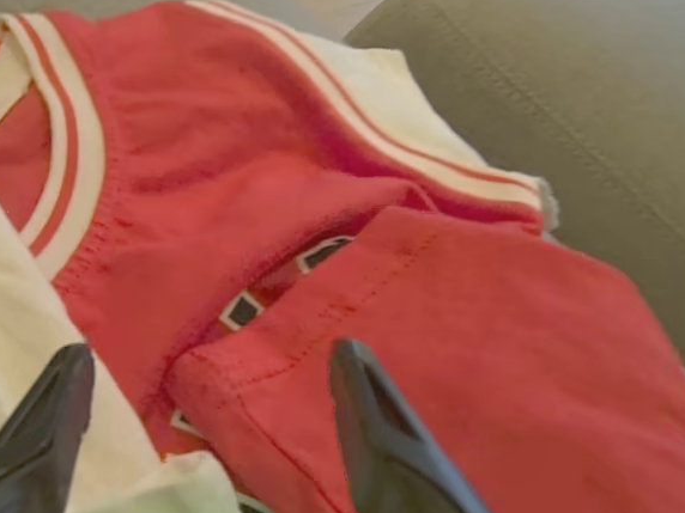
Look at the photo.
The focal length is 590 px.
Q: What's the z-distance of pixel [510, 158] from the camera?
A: About 42.5 centimetres.
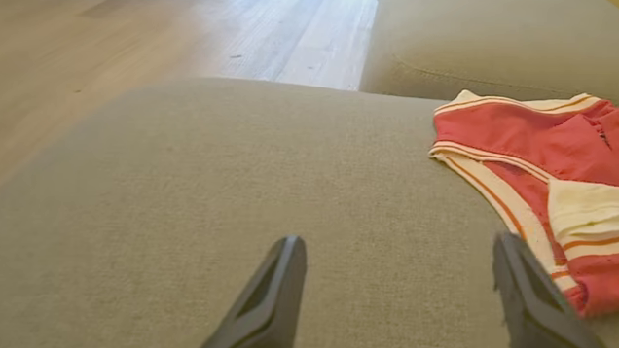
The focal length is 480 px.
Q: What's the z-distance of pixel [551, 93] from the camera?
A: About 60.3 centimetres.
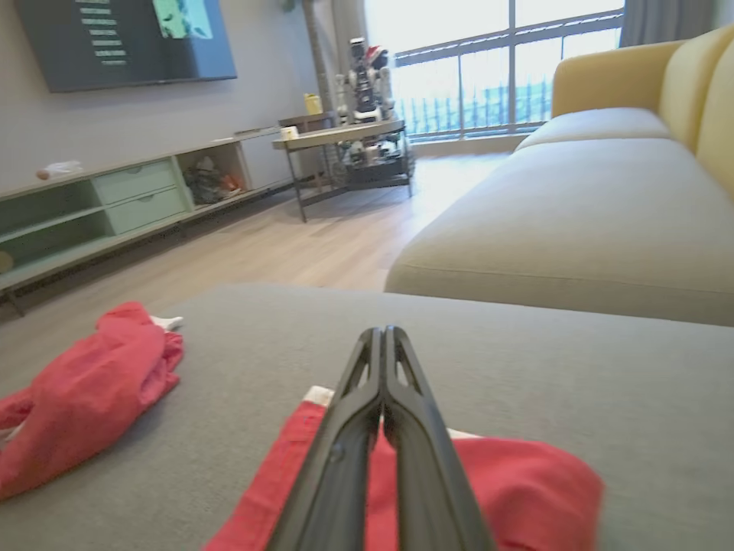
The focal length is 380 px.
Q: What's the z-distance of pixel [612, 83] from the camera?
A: About 220.6 centimetres.
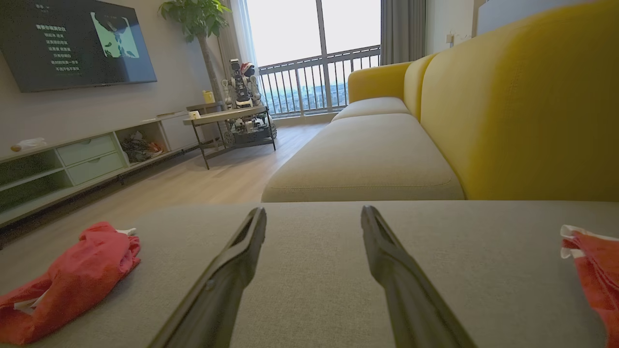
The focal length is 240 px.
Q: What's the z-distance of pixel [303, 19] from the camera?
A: About 346.2 centimetres.
